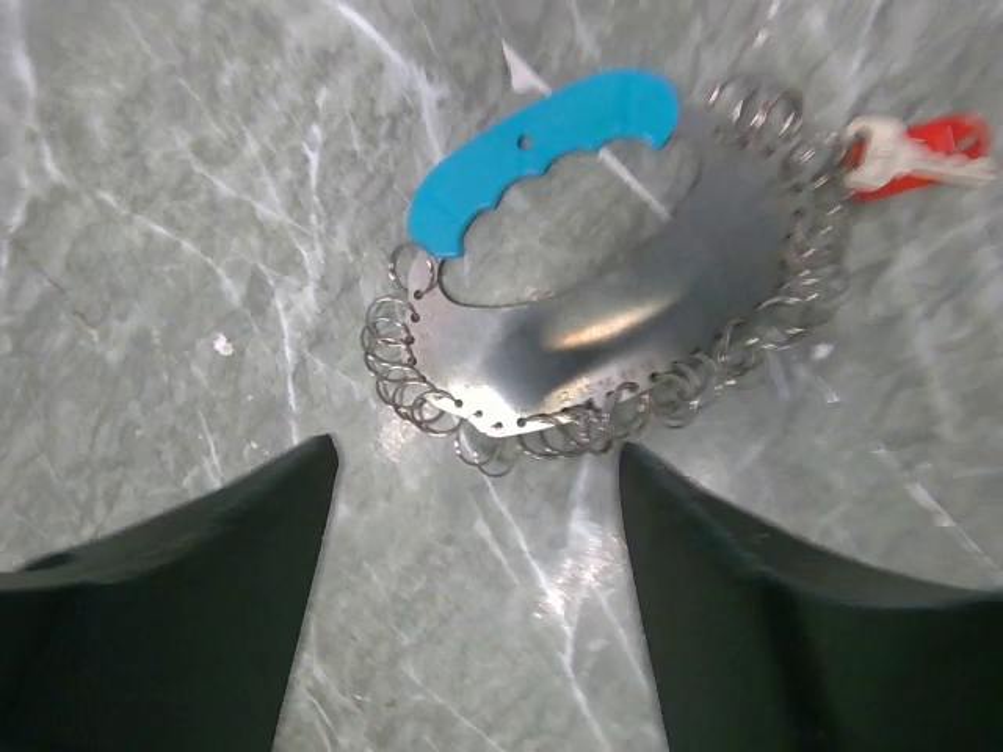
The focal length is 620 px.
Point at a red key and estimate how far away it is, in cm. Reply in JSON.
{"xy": [941, 138], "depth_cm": 22.3}
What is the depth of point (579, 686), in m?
0.279
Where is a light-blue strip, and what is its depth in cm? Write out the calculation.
Location: (541, 157)
Edges: (408, 226), (672, 85)
Apparent size = sqrt((672 - 408)**2 + (226 - 85)**2) = 299 px
True size ~ 11.8 cm
Distance = focal length * true size / apparent size = 620 * 11.8 / 299 = 24.5 cm
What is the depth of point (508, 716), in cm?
28.7
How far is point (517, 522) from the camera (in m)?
0.272
